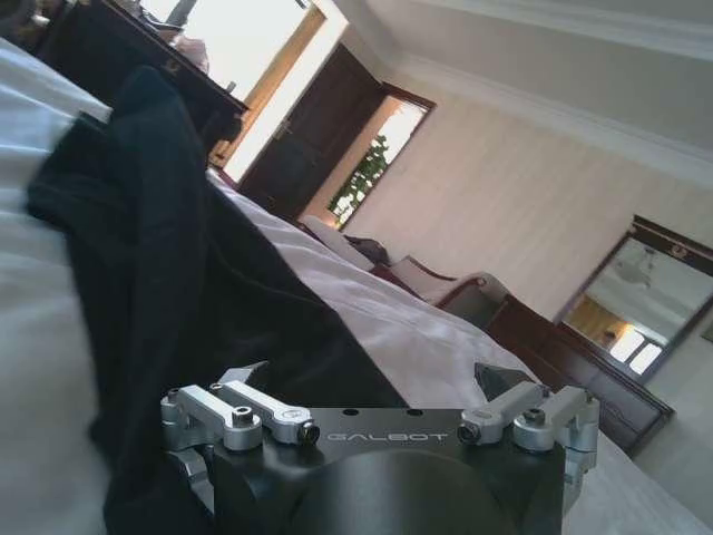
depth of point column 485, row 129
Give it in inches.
roughly 166.2 inches

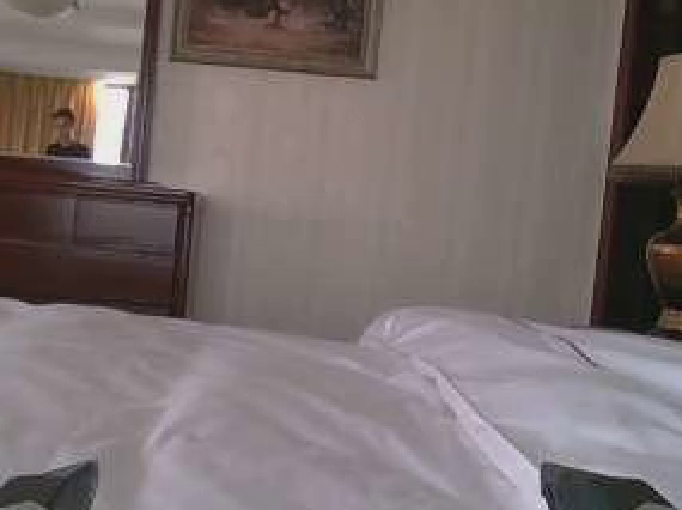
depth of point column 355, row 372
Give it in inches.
roughly 49.7 inches

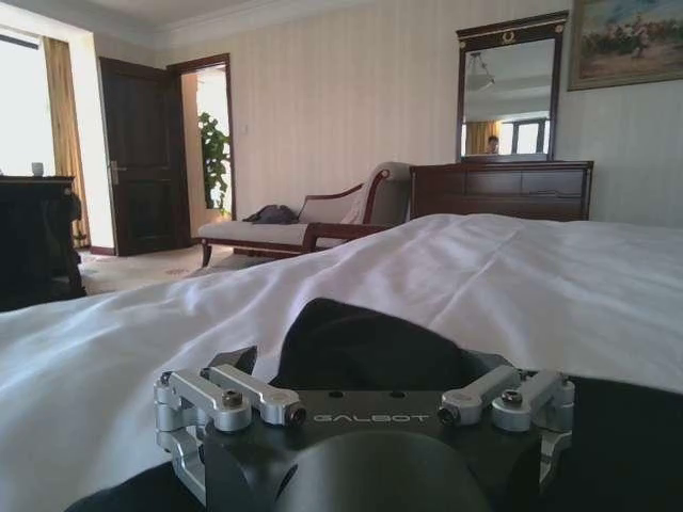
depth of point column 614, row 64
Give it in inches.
roughly 109.2 inches

